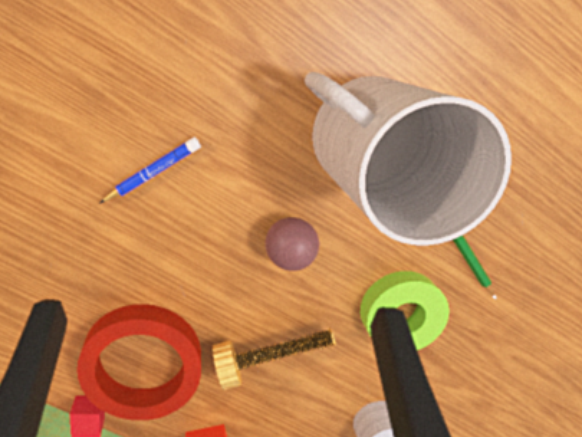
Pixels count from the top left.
Operator: Camera distance of the mug at [414, 160]?
Robot: About 39.1cm from the camera.
Operator: What's the depth to the pen at [154, 168]?
Robot: 35.6cm from the camera.
Operator: Estimate depth: the spot at [497, 319].
Robot: Roughly 48.2cm from the viewpoint.
Operator: Check which of the pencil at [474, 263] and the ball at [292, 243] is farther from the camera.
Robot: The pencil is further away.
Operator: i need the depth for the bolt at [240, 361]
Robot: Its depth is about 41.9cm.
